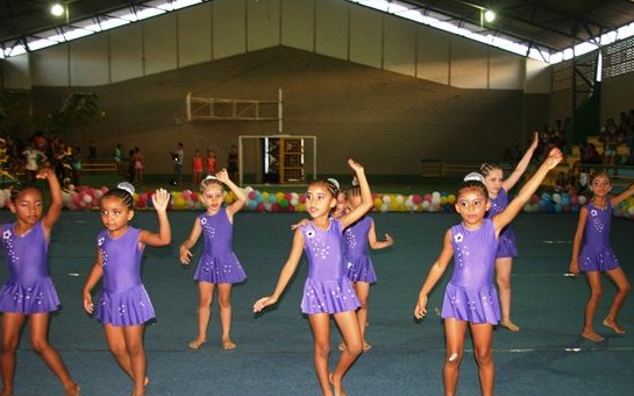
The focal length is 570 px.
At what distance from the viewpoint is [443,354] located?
493cm

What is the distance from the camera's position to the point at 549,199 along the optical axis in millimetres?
15957

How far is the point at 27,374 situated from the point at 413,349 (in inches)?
126

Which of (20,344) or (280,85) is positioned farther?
(280,85)

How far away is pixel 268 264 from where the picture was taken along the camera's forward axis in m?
8.88

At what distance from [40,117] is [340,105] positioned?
545 inches

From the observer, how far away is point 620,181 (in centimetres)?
1733

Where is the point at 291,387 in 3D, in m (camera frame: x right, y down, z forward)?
(-0.19, 1.42, 4.26)

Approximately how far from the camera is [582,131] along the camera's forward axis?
24774mm

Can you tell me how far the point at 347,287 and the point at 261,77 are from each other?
2369cm

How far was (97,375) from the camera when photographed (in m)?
4.47

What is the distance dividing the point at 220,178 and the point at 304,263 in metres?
4.37

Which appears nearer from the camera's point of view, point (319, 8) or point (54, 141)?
point (54, 141)

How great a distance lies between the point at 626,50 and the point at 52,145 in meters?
21.1

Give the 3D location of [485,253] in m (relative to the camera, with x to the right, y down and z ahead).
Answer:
(1.07, 0.35, 3.59)

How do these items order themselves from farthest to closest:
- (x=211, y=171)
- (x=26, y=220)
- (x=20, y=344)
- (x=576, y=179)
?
(x=211, y=171) > (x=576, y=179) > (x=20, y=344) > (x=26, y=220)

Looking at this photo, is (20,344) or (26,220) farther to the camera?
(20,344)

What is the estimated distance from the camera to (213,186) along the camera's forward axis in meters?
4.91

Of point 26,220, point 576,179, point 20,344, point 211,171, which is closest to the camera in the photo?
point 26,220

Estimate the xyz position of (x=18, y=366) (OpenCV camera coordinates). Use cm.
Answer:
(-244, 137, 464)

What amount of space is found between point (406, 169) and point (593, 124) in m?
8.45

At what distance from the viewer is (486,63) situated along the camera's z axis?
2700 cm

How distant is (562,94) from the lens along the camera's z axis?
86.4ft
